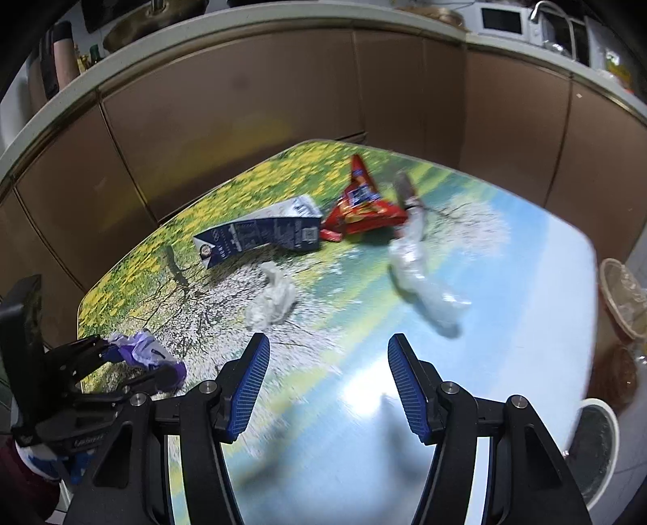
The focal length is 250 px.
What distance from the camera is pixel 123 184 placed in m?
0.335

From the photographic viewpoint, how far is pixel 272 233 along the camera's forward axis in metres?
0.237

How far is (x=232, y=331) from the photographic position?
0.667 ft

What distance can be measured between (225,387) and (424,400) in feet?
0.220

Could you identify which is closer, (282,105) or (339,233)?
(339,233)

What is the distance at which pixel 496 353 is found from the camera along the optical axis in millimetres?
153

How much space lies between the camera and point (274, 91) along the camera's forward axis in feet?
1.343

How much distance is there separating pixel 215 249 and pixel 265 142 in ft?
1.189

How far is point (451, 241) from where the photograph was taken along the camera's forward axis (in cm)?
23.6

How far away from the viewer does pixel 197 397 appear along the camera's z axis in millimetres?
66

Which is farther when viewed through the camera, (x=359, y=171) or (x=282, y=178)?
(x=282, y=178)

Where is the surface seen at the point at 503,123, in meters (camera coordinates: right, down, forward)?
(0.689, -0.597, 0.662)

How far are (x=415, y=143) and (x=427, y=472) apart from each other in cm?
88.8

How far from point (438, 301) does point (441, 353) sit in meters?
0.040

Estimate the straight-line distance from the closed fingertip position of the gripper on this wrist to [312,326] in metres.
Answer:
0.070

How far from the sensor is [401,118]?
2.098ft

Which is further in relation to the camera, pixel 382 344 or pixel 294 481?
pixel 382 344

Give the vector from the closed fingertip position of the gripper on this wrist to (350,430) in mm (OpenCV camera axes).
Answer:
(13, 65, 10)

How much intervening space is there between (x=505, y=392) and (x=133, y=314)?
0.382 meters

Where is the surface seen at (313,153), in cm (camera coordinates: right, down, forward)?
(-2.8, -23.6, 44.1)

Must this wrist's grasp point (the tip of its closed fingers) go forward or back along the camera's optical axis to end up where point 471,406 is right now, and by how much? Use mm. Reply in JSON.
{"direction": "back", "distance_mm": 66}

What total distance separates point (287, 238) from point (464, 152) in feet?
3.532

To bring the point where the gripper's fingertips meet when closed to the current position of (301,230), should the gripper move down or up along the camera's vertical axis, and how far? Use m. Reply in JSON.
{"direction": "up", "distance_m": 0.080}

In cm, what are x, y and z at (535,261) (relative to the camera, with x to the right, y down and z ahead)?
(22.2, -1.5, 19.9)

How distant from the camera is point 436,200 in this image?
28.6cm

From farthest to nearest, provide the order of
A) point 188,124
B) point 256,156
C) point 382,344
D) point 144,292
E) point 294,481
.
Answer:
point 256,156, point 188,124, point 144,292, point 382,344, point 294,481

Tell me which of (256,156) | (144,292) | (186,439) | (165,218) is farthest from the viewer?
(256,156)
